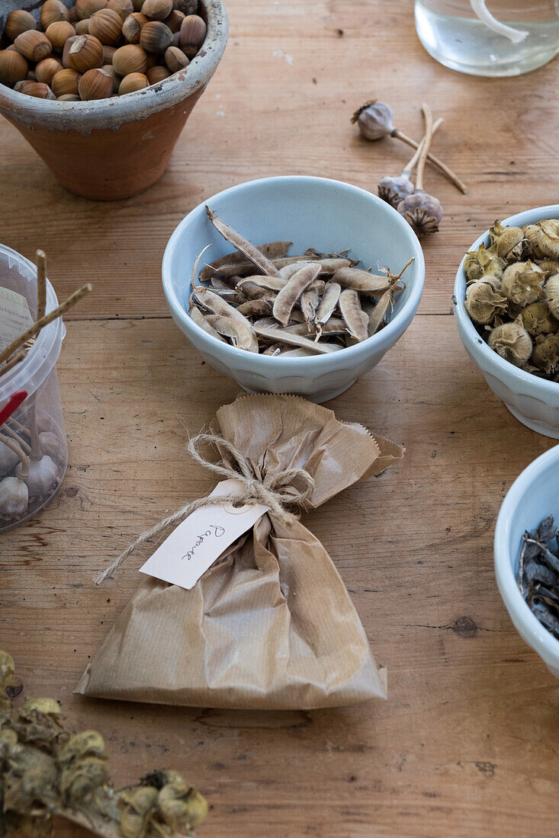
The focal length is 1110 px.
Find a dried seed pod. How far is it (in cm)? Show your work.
Location: (293, 292)
Endpoints: (275, 318), (314, 264)
Size in the image = sqrt((314 - 275)^2 + (318 - 264)^2) = 67 px
True size: about 3.4 cm
Distance from the camera = focal length * true size / size in the image = 1110 * 3.4 / 67 = 56.3 cm
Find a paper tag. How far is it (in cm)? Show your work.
Location: (202, 538)
Endpoints: (157, 578), (261, 504)
Size in the image = sqrt((261 - 157)^2 + (578 - 504)^2) = 128 px
True size: about 5.9 cm
Distance from the camera = focal length * true size / size in the image = 1110 * 5.9 / 128 = 51.2 cm
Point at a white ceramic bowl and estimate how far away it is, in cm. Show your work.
Location: (306, 228)
Endpoints: (163, 282), (422, 261)
Size in the image = sqrt((422 - 163)^2 + (282 - 261)^2) = 260 px
True size: about 13.9 cm
Distance from the camera = focal length * true size / size in the image = 1110 * 13.9 / 260 = 59.3 cm
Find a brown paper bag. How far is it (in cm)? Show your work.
Location: (257, 589)
Endpoints: (194, 705), (345, 426)
Size in the image = sqrt((345 - 194)^2 + (705 - 426)^2) = 317 px
True size: about 14.1 cm
Distance from the camera = focal length * true size / size in the image = 1110 * 14.1 / 317 = 49.4 cm
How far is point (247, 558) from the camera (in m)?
0.52
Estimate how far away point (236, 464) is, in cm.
54.6
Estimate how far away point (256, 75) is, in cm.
77.3
